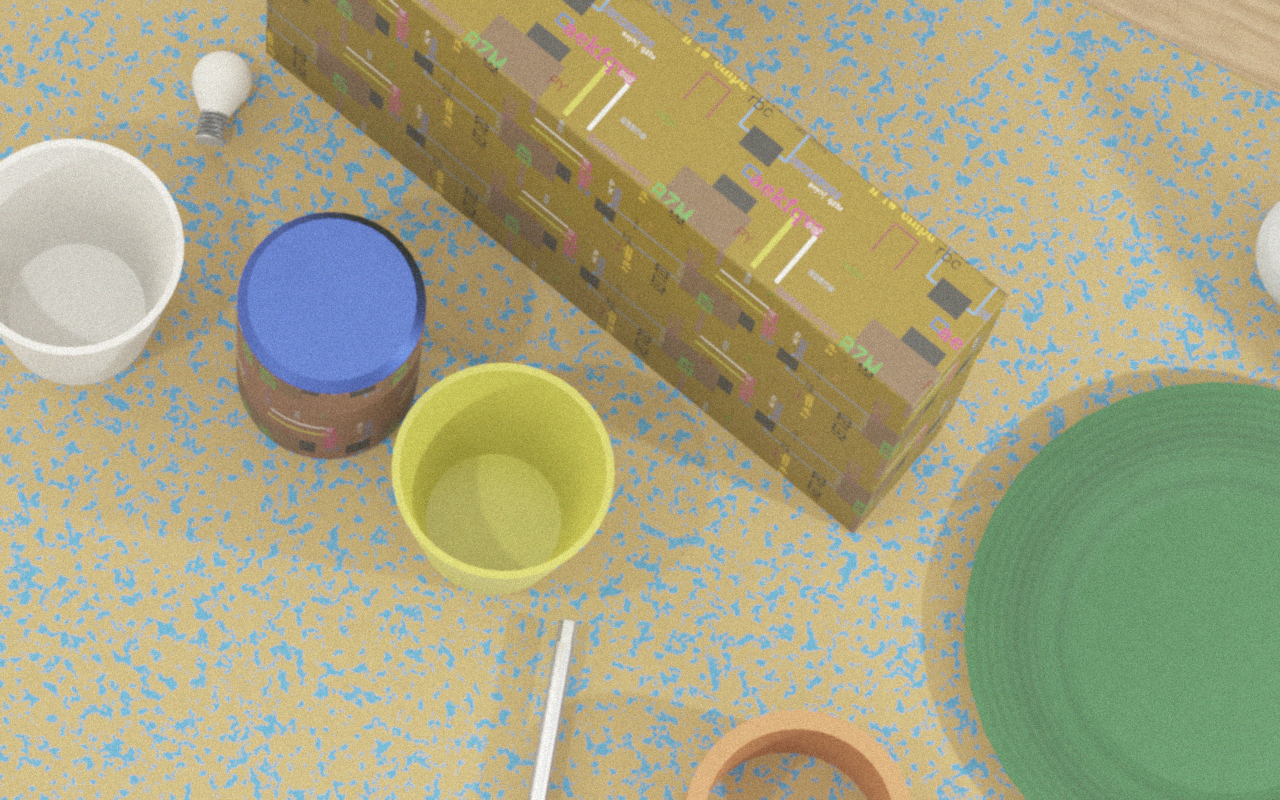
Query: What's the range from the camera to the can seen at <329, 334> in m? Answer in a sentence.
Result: I'd say 2.07 meters.
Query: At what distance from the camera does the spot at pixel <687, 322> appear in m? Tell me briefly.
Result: Around 2.10 meters.
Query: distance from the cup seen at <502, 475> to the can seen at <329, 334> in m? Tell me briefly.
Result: ~0.13 meters
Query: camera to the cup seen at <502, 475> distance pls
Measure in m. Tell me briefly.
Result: 2.17 meters from the camera.
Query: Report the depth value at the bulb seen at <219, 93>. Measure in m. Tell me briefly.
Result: 2.19 meters.
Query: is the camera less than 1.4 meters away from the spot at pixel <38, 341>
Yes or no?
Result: No.
